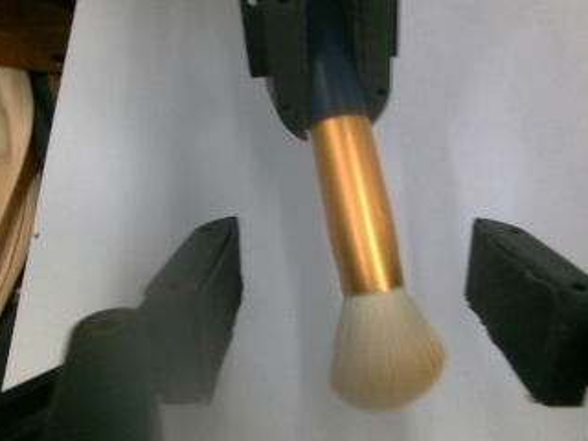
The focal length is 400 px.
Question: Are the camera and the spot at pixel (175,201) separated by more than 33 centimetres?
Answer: No

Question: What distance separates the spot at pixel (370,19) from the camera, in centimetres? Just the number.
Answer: 10.5

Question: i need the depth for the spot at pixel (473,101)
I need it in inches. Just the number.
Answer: 6.7

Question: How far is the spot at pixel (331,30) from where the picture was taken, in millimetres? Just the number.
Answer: 111

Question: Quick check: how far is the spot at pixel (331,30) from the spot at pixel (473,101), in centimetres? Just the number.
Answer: 9.1

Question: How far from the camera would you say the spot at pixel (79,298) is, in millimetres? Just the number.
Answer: 168

